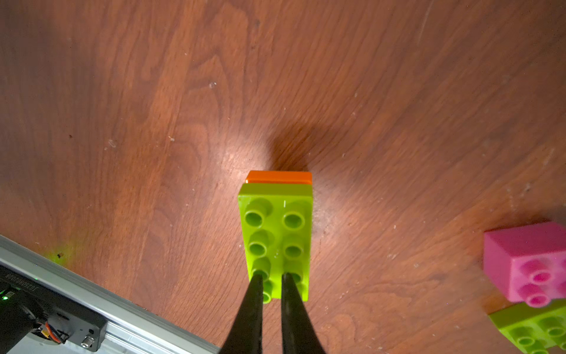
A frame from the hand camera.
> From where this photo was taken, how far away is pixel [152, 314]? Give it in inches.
Around 9.0 inches
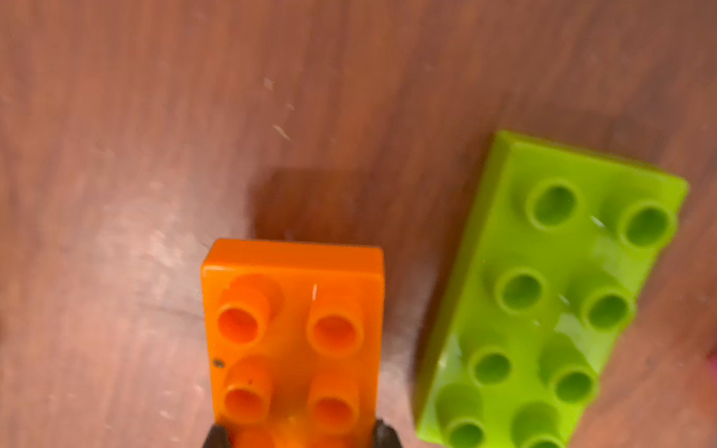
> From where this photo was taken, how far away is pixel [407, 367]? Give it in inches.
Around 4.5 inches
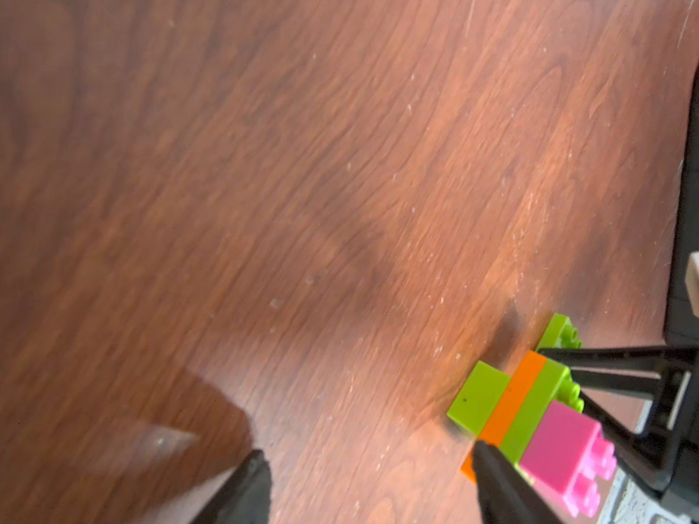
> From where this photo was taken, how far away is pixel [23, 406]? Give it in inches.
Around 2.8 inches
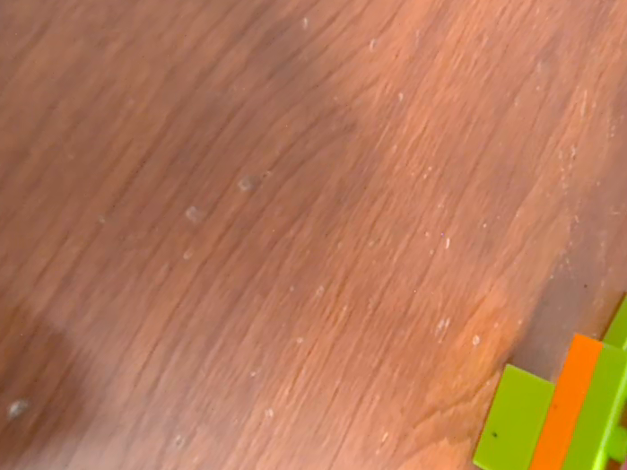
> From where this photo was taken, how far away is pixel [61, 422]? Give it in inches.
Around 4.6 inches
